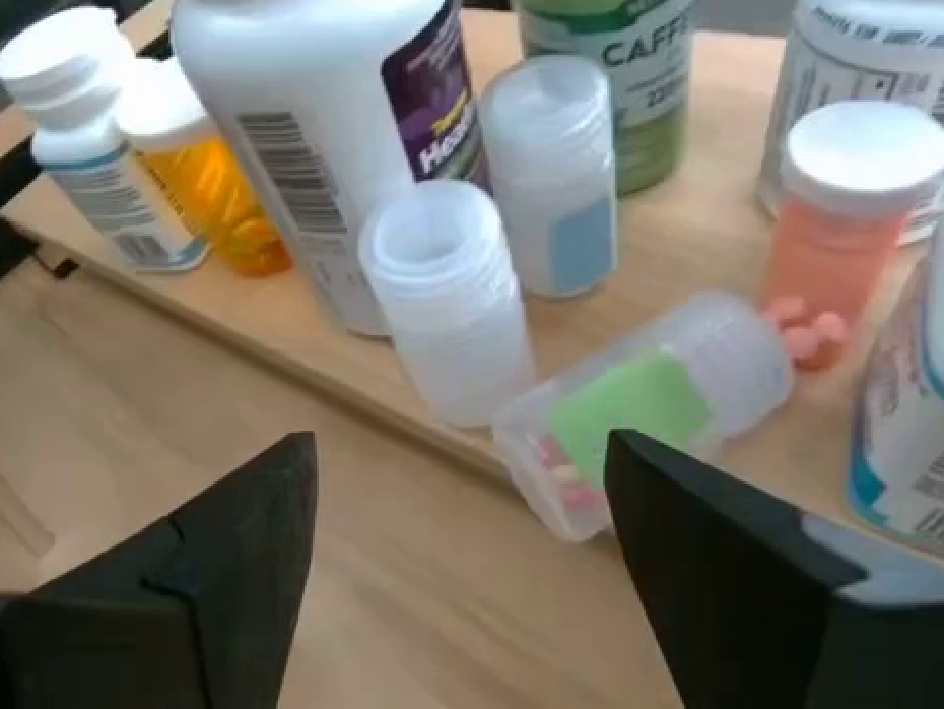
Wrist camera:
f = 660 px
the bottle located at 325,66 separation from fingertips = 3 inches
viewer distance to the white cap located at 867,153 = 5 inches
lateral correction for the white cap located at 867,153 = right
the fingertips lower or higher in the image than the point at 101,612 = higher
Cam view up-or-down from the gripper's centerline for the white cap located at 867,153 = up
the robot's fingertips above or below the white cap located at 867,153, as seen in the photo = below
